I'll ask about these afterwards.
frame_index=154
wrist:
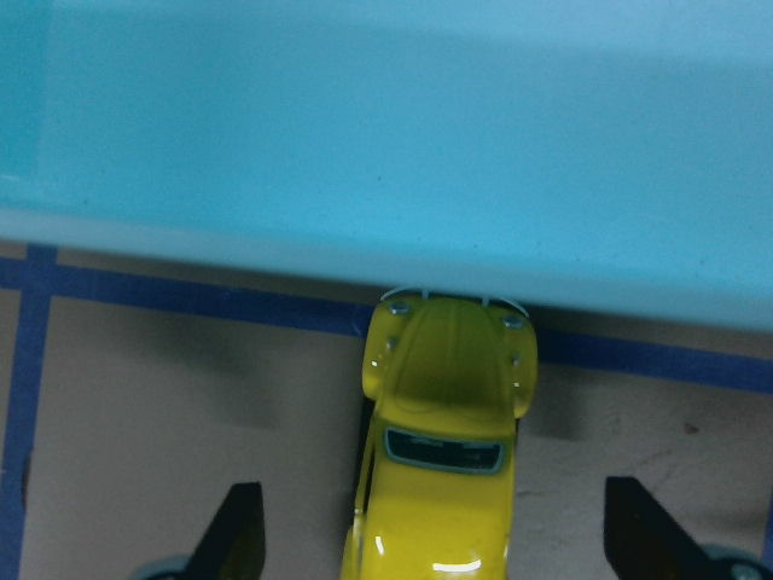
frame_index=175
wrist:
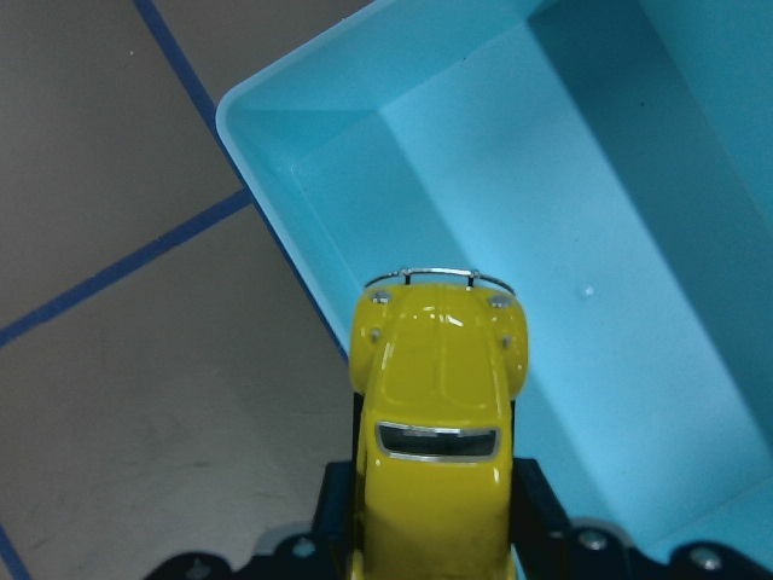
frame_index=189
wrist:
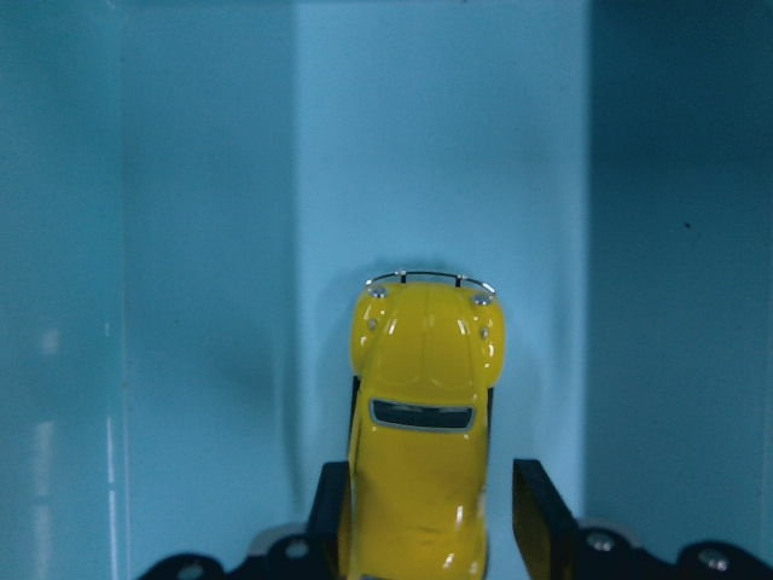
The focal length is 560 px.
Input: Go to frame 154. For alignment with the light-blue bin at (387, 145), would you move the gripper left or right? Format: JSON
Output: {"value": "left"}
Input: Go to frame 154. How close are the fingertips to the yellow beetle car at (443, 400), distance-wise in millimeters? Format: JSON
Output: {"value_mm": 34}
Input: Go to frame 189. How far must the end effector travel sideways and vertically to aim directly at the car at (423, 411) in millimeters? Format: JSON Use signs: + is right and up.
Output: {"right_mm": -3, "up_mm": 26}
